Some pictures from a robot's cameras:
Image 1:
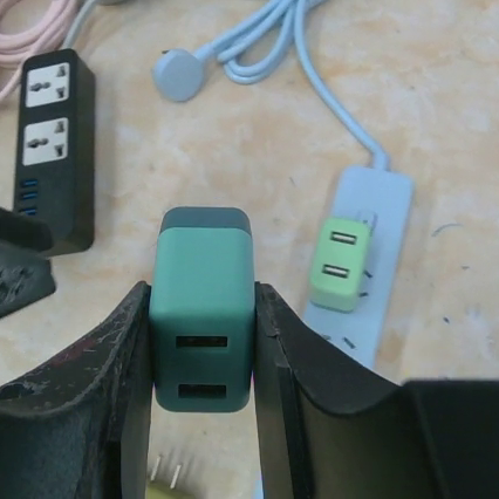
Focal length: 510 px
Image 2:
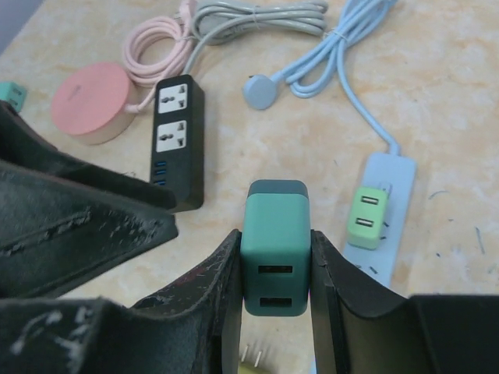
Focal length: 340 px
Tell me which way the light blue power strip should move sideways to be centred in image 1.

left

